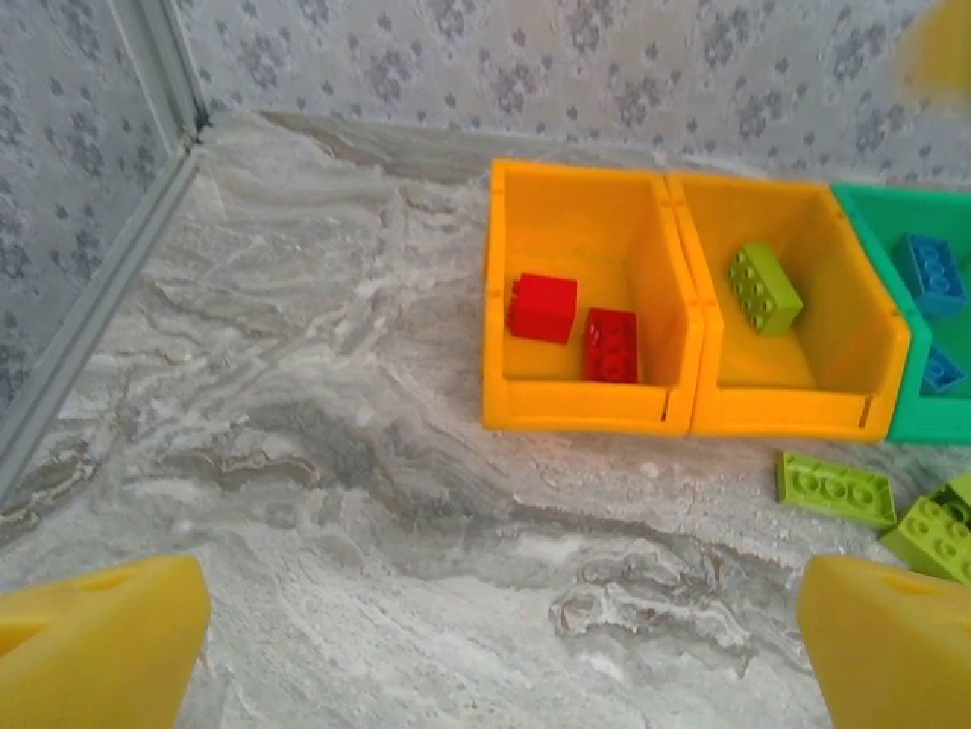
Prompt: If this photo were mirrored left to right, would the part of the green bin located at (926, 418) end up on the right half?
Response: no

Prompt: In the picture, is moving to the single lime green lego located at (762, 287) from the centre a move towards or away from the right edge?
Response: towards

